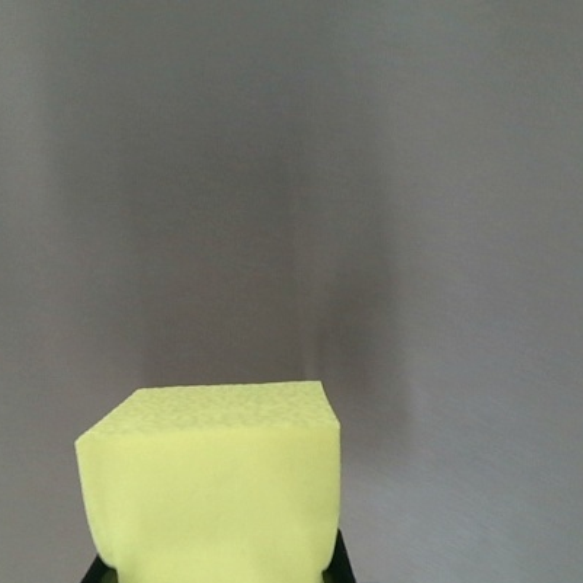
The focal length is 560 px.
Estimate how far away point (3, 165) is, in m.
0.237
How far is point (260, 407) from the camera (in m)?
0.147
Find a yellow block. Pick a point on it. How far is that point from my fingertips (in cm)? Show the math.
Where the fingertips would meet: pixel (225, 556), depth ≈ 16.4 cm
Yellow block: pixel (211, 480), depth ≈ 12.4 cm
Ahead = object depth − fingertip depth = 12.4 − 16.4 = -4.0 cm
Right of the fingertips ≈ 0.0 cm
Down from the fingertips ≈ -3.1 cm
Total distance = √(ahead² + right² + down²) = √((-4.0)² + 0.0² + (-3.1)²) = 5.1 cm
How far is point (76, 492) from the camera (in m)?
0.241
